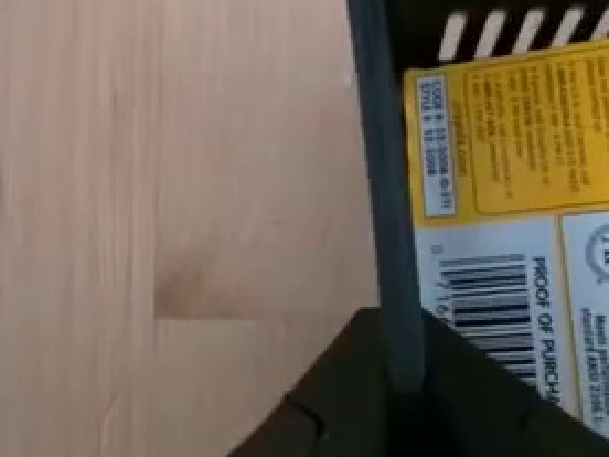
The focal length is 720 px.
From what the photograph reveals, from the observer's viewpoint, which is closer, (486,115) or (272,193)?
(486,115)

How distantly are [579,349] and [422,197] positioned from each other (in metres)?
0.034

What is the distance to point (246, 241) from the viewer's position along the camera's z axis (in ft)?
0.451

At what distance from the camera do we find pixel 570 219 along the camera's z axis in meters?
0.112

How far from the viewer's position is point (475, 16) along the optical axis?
0.391 feet

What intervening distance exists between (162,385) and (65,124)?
0.177 feet

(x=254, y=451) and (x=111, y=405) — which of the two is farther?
(x=111, y=405)

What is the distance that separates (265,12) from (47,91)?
4.6 centimetres

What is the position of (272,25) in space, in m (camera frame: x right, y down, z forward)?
(-0.006, -0.041, 0.144)

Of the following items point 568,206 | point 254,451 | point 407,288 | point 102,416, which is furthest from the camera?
point 102,416

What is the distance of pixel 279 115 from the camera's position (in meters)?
0.141

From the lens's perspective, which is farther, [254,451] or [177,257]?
[177,257]

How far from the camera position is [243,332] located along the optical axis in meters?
0.135

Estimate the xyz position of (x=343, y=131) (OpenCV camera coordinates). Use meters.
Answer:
(0.008, -0.019, 0.141)

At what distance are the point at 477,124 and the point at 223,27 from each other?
57mm

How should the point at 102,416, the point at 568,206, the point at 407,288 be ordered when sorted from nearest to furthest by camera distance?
the point at 407,288 < the point at 568,206 < the point at 102,416

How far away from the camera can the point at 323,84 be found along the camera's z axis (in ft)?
0.466

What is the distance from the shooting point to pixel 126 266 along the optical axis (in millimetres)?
137

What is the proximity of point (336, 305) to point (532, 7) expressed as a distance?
63 millimetres

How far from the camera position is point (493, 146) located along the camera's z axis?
0.385ft

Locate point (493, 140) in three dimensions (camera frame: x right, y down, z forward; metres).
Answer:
(0.031, -0.015, 0.118)

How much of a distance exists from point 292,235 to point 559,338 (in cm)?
5.2

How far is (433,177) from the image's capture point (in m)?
0.119
